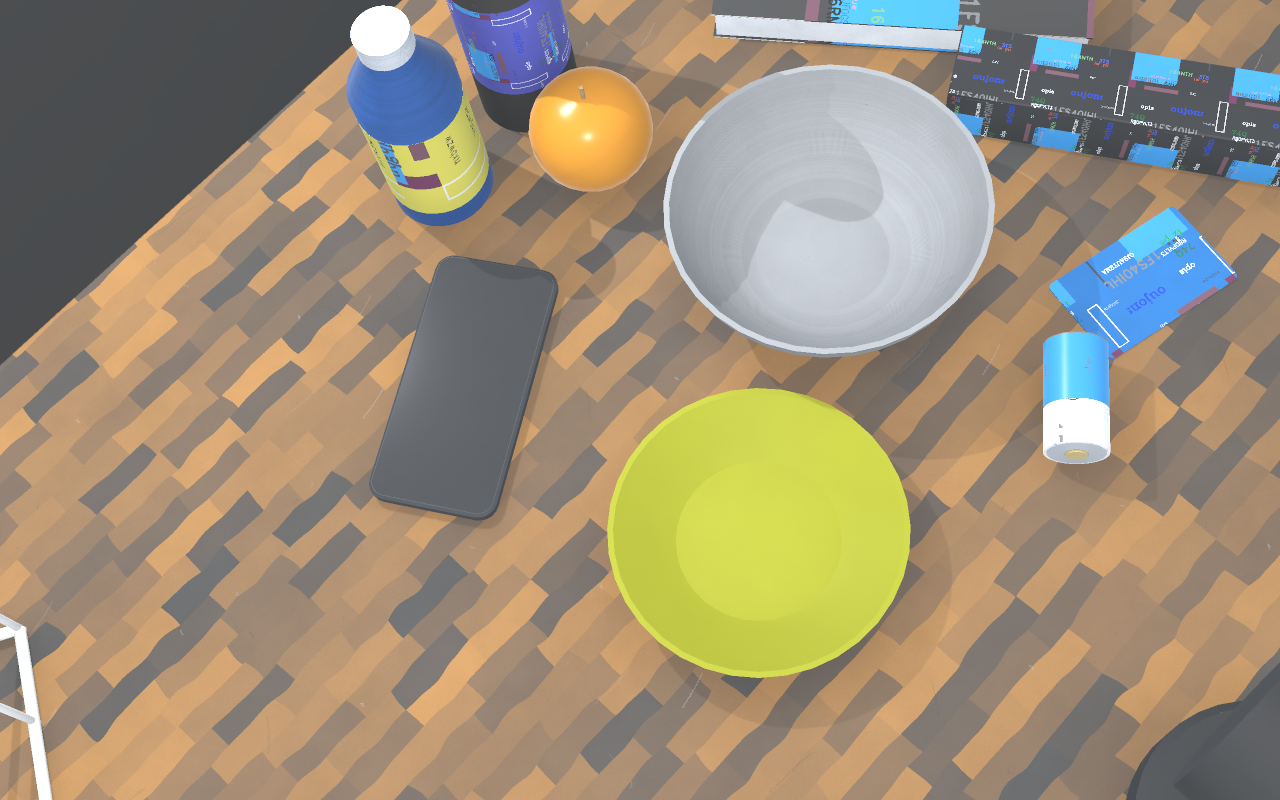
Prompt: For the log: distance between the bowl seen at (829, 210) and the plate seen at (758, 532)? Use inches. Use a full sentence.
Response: A straight line from the bowl seen at (829, 210) to the plate seen at (758, 532) would be 7.6 in long.

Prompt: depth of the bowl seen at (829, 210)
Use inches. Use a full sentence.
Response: In this image, the depth of the bowl seen at (829, 210) is roughly 34.2 in.

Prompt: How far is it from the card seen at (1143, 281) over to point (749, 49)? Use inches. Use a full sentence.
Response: The actual distance between the card seen at (1143, 281) and point (749, 49) is close to 10.4 in.

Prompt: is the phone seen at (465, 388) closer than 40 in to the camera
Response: yep

